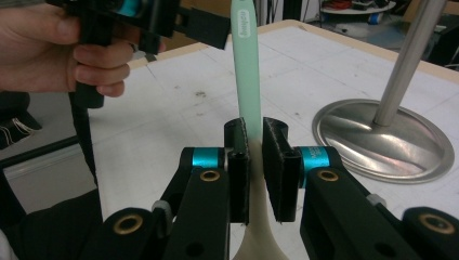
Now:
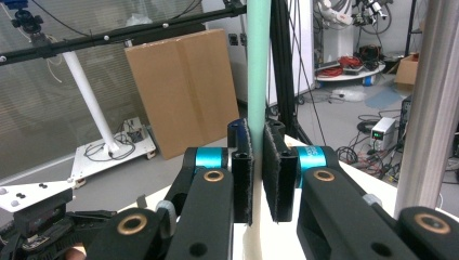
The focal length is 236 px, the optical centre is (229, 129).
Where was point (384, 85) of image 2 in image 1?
[390, 24]
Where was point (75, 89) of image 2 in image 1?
out of view
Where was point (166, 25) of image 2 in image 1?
out of view
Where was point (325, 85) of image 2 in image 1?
[329, 18]
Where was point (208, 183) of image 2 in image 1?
on the gripper
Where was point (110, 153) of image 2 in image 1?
hidden
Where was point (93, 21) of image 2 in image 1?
out of view
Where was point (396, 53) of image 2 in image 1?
out of view
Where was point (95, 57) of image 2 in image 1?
out of view
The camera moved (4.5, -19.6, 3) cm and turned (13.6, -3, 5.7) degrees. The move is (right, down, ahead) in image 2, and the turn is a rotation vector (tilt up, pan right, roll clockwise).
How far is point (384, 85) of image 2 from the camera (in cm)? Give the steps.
Same point in image 1: (390, 24)
Lens distortion: small
Corrected for the turn = (390, 24) rotated by (-13.6, 3, -5.7) degrees = (387, 68)
Parallax in y = 68 − 85 = -17 px
Pixels from centre = 68 − 129 = -61 px
Depth = (focal length × move down − pixels from centre × move ahead) ÷ parallax = (236 × (-19.6) − (-61) × 3) ÷ (-17) = (-4625.6 − (-183)) ÷ (-17) = -4442.6 ÷ (-17) = 261.3 cm
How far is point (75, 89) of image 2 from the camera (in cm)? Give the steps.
Same point in image 1: out of view, so can't triangulate
Estimated depth ≈ 205.0 cm
